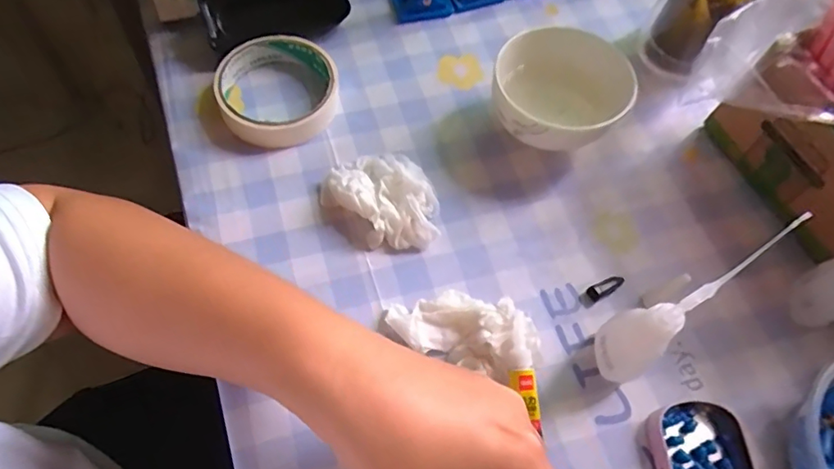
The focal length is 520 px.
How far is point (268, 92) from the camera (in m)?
0.367
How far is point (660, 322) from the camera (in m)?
0.233
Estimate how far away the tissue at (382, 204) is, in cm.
34.1
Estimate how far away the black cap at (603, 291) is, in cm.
32.2
